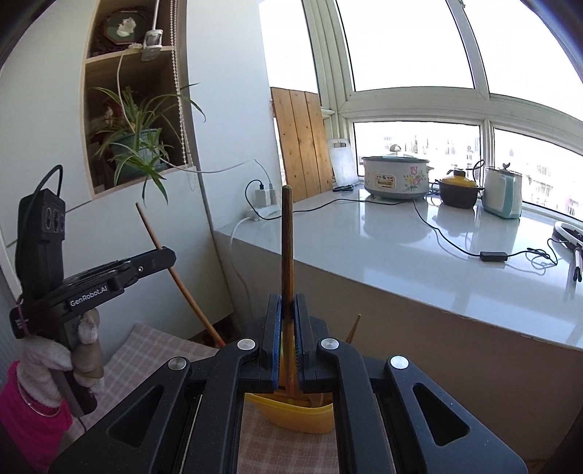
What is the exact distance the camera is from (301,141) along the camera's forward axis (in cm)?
79.3

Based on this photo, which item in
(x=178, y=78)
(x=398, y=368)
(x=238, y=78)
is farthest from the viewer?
(x=238, y=78)

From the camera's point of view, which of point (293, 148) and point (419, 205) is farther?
point (293, 148)

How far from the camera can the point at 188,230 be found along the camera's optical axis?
0.598 metres

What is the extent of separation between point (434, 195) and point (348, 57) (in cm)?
76.0

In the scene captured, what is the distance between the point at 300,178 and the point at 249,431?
79.3 centimetres

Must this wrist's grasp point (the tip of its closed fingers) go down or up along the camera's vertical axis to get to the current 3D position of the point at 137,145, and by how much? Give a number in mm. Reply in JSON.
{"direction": "up", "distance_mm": 230}

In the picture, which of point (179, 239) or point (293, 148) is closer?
point (179, 239)

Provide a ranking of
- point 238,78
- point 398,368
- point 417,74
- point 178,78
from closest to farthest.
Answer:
point 398,368 < point 178,78 < point 238,78 < point 417,74

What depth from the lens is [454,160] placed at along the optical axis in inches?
27.99

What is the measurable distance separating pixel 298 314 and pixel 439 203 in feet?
2.562

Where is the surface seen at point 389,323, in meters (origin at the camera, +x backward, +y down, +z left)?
(-0.309, 0.126, -0.160)

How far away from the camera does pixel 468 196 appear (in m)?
0.555

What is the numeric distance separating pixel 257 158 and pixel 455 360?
2.419 feet

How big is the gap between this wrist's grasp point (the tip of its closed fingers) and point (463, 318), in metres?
0.256

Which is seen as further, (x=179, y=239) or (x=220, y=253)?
(x=220, y=253)

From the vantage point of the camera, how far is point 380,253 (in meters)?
0.404

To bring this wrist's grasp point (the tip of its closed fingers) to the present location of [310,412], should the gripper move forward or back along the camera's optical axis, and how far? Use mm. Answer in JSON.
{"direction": "forward", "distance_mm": 64}

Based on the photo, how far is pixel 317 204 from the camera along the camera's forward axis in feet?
2.511

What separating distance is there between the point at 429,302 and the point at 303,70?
1.057m

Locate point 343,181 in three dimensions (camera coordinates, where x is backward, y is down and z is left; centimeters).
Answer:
(-98.8, -28.2, -26.0)

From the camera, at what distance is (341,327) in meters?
0.389

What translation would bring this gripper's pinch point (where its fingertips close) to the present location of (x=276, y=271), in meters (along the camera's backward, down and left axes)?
(-0.347, 0.024, 0.023)

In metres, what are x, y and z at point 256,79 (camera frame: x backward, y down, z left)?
(-0.605, -0.547, 0.102)

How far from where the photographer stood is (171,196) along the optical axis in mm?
539

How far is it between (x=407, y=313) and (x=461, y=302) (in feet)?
0.281

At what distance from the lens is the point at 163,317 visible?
0.584m
